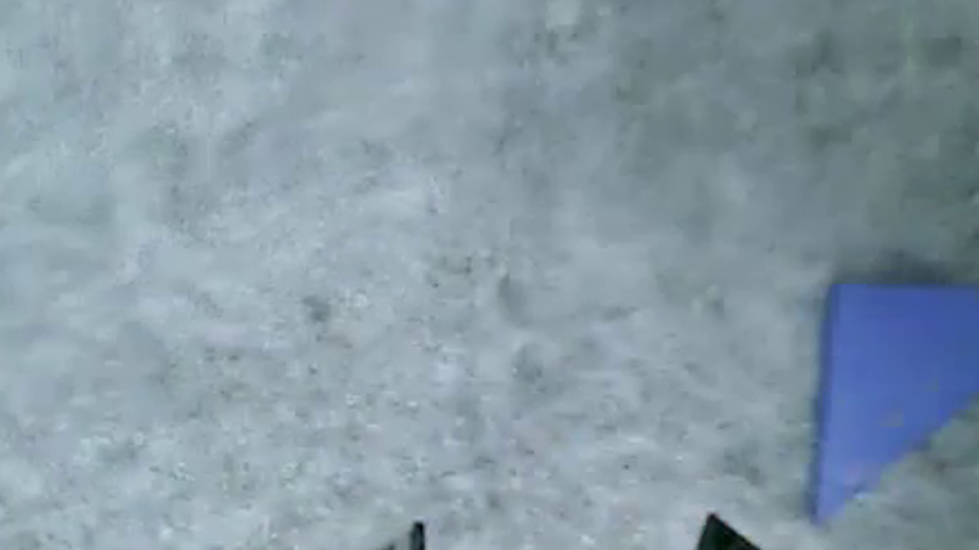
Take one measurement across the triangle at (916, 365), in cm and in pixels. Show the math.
Real size ≈ 3.3 cm
Edge pixels: (854, 285), (954, 413)
Size in the image = sqrt((954 - 854)^2 + (413 - 285)^2) = 162 px
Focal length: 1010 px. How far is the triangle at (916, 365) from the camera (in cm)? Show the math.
Depth = focal length * real size / size in the image = 1010 * 3.3 / 162 = 20.6 cm
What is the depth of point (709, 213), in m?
0.20
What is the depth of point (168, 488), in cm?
21.8
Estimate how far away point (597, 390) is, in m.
0.21
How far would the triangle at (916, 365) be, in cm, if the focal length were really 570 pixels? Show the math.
Depth = focal length * real size / size in the image = 570 * 3.3 / 162 = 11.6 cm
